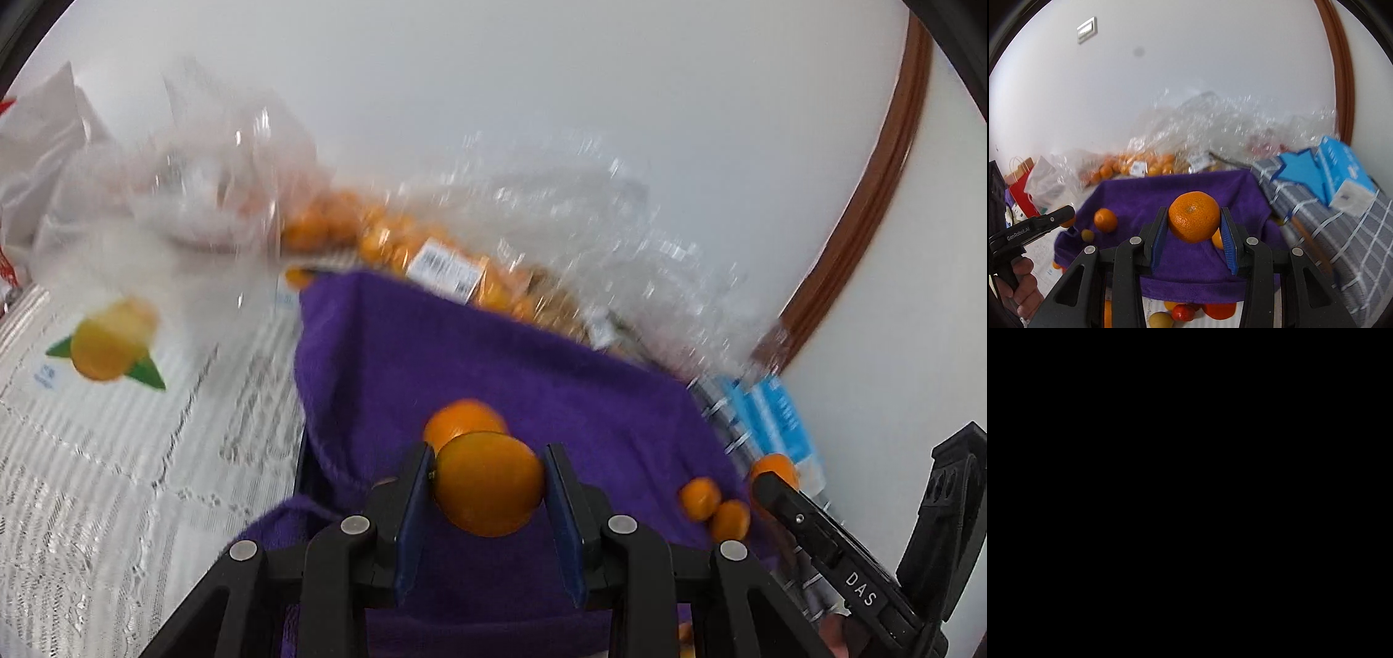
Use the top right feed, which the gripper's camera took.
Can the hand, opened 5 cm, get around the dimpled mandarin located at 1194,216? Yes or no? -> yes
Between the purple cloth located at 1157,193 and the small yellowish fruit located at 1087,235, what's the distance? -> roughly 16.1 cm
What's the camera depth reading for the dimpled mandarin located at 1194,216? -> roughly 10.0 cm
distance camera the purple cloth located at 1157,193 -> roughly 30.2 cm
